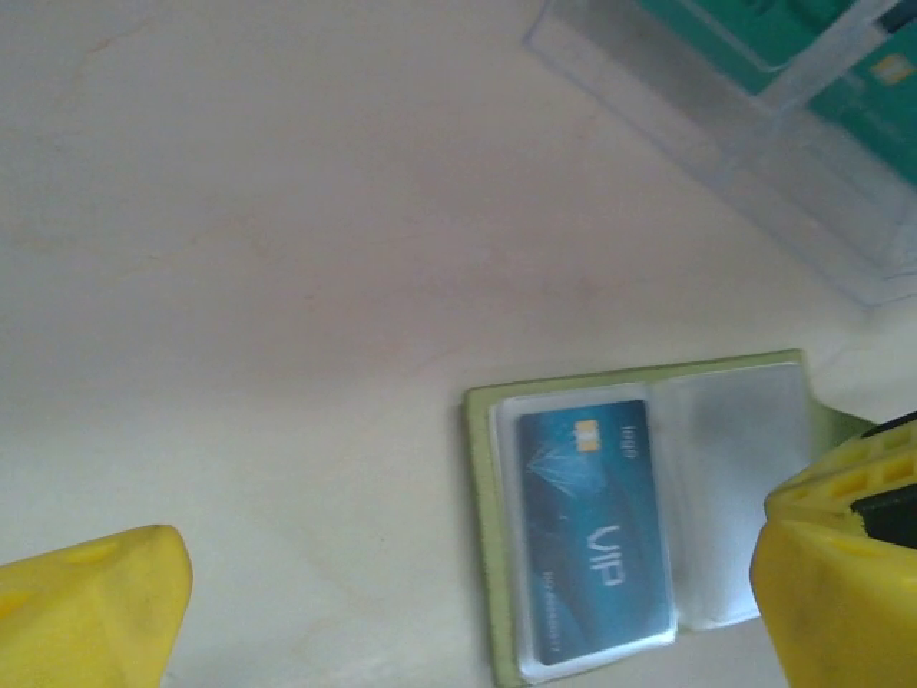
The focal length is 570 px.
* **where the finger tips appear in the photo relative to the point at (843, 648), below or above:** above
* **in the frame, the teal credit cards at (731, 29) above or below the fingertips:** above
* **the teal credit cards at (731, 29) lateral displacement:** right by 10.2 cm
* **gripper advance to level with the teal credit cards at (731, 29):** 17.6 cm
